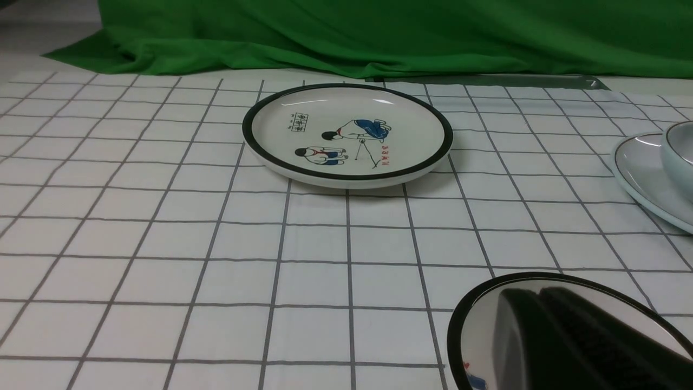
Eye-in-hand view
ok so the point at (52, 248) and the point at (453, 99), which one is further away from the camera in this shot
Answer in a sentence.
When the point at (52, 248) and the point at (453, 99) are compared by camera distance, the farther is the point at (453, 99).
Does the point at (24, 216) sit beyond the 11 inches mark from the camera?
yep
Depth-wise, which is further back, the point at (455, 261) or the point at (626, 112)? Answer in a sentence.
Of the point at (455, 261) and the point at (626, 112), the one farther from the camera is the point at (626, 112).
